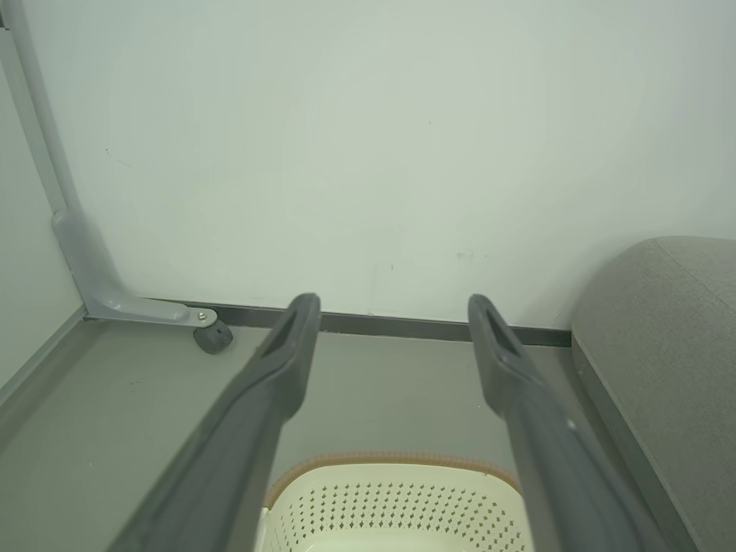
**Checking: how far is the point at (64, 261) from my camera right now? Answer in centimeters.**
approximately 59.2 cm

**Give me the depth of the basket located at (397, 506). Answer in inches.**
approximately 17.7 in

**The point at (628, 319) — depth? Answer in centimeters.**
approximately 55.1 cm

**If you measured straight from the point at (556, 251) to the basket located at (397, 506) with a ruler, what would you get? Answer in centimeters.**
approximately 50.2 cm

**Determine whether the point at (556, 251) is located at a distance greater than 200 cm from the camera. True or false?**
false

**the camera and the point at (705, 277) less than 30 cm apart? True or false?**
false

